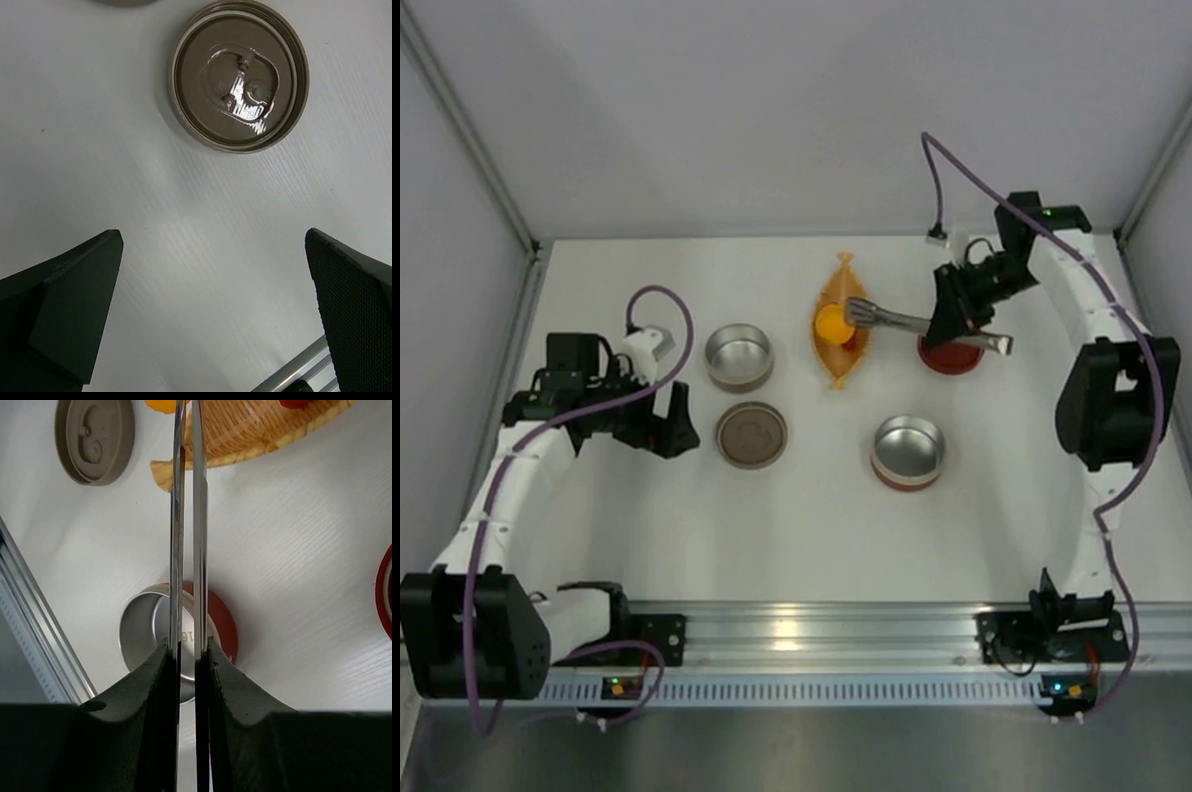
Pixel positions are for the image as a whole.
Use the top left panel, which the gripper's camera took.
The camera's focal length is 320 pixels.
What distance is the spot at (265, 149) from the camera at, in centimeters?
27.5

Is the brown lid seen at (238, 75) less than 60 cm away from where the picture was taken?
Yes

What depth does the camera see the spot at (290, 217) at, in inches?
11.4

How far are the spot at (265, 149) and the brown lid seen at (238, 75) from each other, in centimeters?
6.6

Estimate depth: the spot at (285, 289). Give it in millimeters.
299

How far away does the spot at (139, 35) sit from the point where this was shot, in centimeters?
23.9

